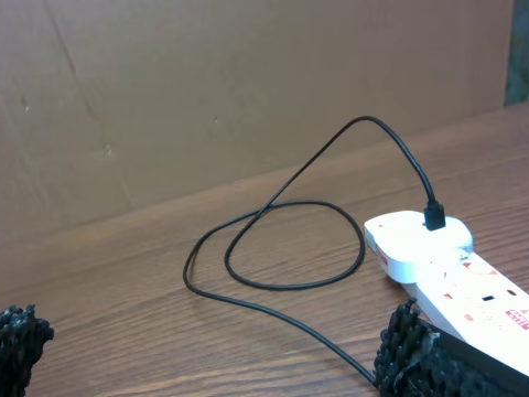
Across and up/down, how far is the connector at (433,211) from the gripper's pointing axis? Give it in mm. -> Right 179mm / down 61mm
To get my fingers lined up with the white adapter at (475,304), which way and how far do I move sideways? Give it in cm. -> Right 18.7cm
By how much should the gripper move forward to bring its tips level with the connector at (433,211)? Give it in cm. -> 19.1cm
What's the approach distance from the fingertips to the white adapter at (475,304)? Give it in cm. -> 12.9cm
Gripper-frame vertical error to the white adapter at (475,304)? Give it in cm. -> Down 10.5cm
